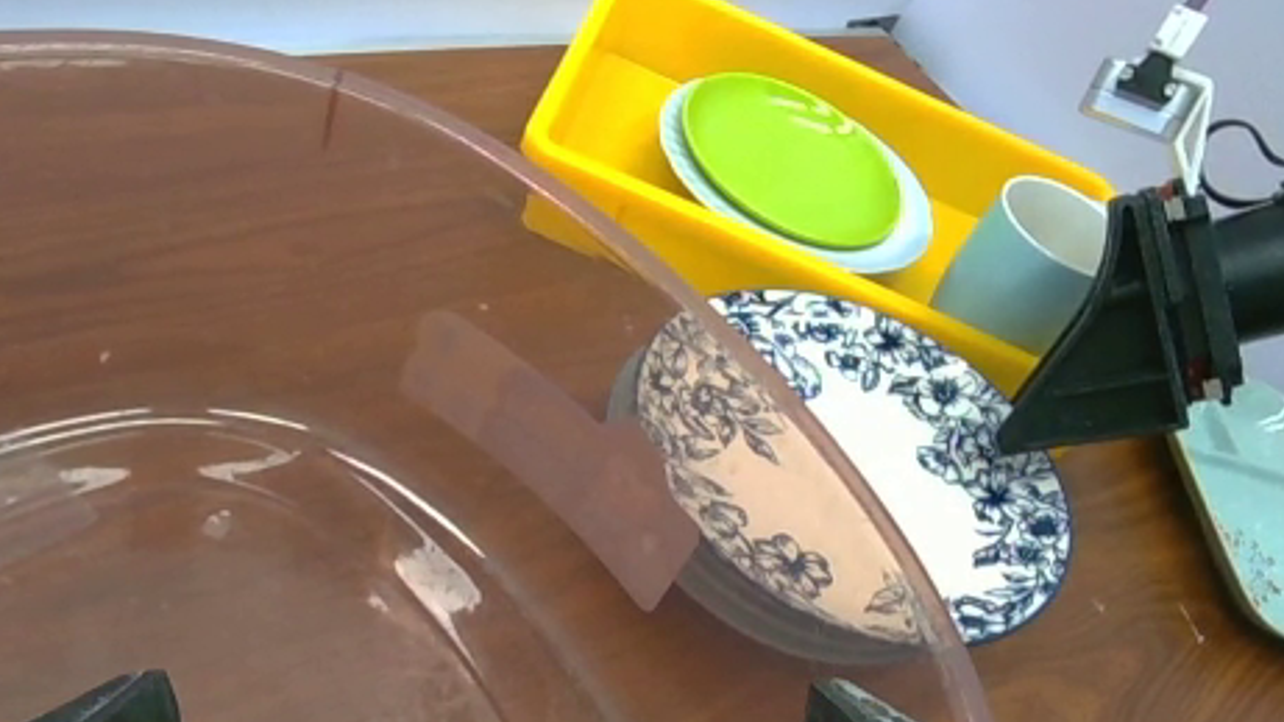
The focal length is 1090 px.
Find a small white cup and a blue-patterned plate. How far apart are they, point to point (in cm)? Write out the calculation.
Small white cup: at (1018, 277), depth ≈ 58.1 cm
Blue-patterned plate: at (901, 402), depth ≈ 56.0 cm
Difference in the image plane ≈ 9.9 cm
Depth difference = 58.1 - 56.0 = 2.1 cm
Total distance = √(difference in the image plane² + depth difference²) = √(9.9² + 2.1²) = 10.1 cm
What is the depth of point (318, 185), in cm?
39.5
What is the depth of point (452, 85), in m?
0.676
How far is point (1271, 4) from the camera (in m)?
0.739
